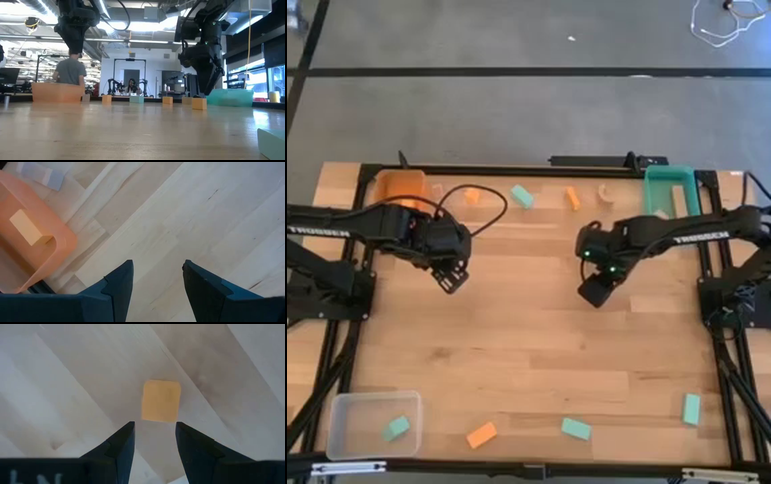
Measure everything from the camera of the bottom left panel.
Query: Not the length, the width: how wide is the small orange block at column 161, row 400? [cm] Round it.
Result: roughly 3 centimeters
